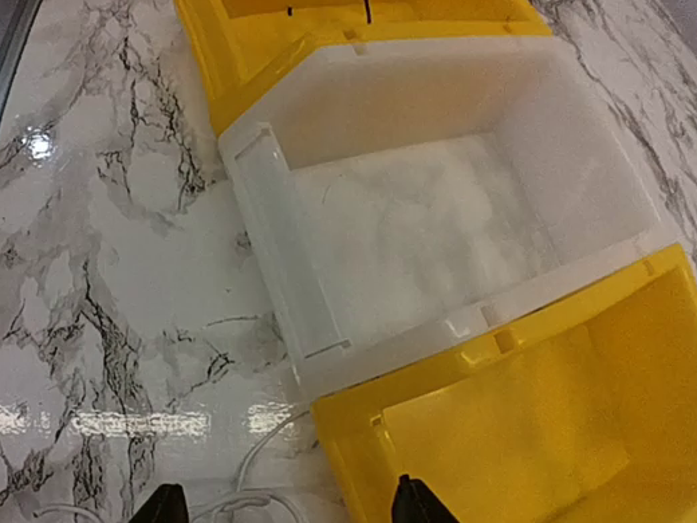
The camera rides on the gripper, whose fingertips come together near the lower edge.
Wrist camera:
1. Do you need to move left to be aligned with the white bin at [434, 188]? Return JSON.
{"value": false}
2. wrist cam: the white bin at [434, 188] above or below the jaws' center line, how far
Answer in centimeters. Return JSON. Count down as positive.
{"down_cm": -2.4}
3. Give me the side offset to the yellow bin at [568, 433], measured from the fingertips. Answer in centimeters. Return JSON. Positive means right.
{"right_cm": 14.8}
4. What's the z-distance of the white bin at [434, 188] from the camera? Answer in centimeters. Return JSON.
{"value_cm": 24.0}
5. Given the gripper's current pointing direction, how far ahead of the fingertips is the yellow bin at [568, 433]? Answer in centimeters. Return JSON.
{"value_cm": 8.4}
